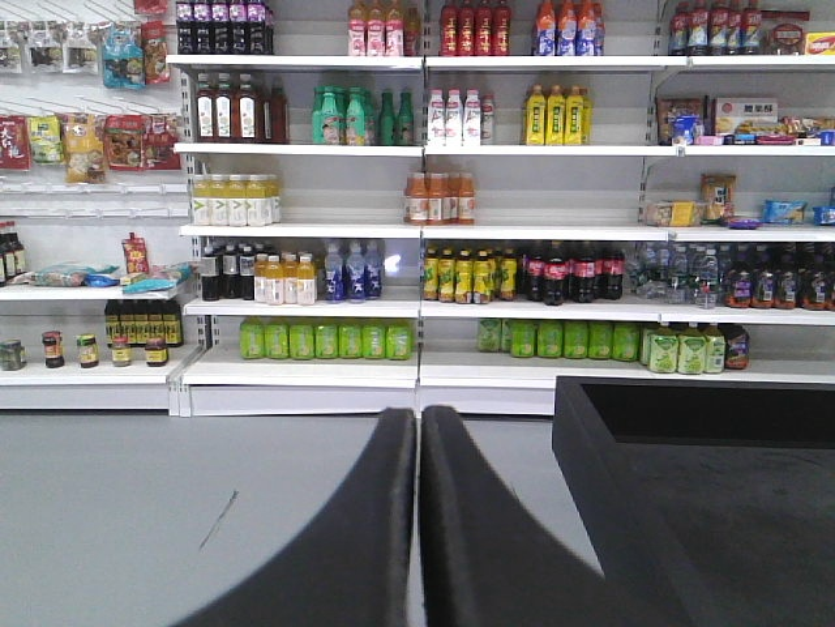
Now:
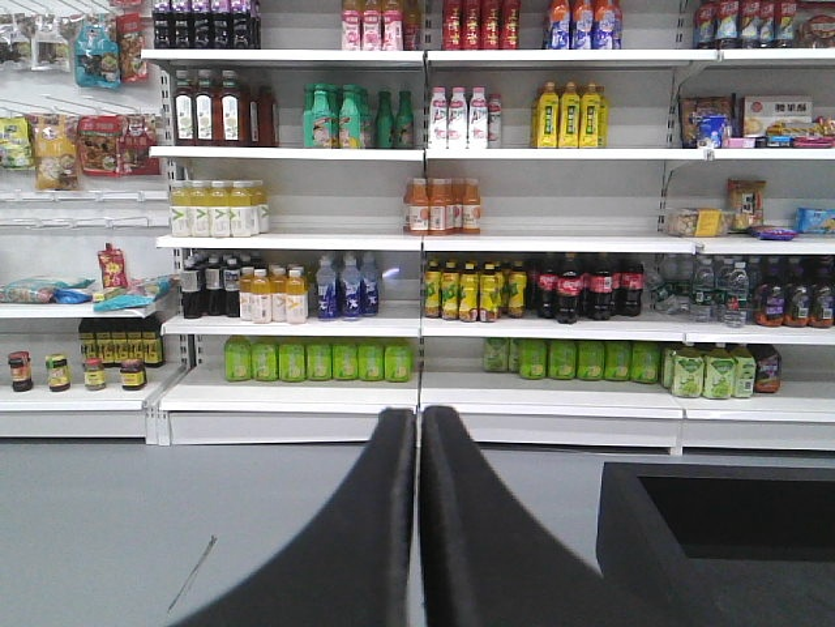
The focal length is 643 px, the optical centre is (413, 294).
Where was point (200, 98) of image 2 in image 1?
[220, 99]
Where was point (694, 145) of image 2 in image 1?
[669, 143]
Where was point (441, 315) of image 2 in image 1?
[439, 298]
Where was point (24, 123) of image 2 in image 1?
[55, 121]
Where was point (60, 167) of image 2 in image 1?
[89, 162]
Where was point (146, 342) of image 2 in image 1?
[167, 324]
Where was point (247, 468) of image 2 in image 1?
[262, 435]
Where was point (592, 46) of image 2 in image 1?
[576, 53]
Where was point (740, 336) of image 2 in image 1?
[711, 316]
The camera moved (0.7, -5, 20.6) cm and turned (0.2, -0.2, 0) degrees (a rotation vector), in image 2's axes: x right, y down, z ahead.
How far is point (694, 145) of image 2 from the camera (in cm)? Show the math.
Match in image 1: (669, 143)
Lens distortion: small
Corrected for the turn = (669, 143) rotated by (-0.2, 0.2, 0) degrees = (671, 145)
Disparity in x = 671 - 694 = -23 px
Pixels from centre = 671 - 413 = 258 px
Depth = (focal length * move right - pixels from centre * move ahead) / disparity = (643 * 0.7 - 258 * 20.6) / (-23) = (450.1 - 5314.8) / (-23) = -4864.7 / (-23) = 211.5 cm
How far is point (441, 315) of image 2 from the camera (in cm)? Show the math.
Match in image 1: (439, 298)
Lens distortion: small
Corrected for the turn = (439, 298) rotated by (-0.2, 0.2, 0) degrees = (441, 300)
Disparity in y = 300 - 315 = -15 px
Pixels from centre = 300 - 294 = 6 px
Depth = (focal length * move down - pixels from centre * move ahead) / disparity = (643 * (-5) - 6 * 20.6) / (-15) = (-3215 - 123.6) / (-15) = -3338.6 / (-15) = 222.6 cm
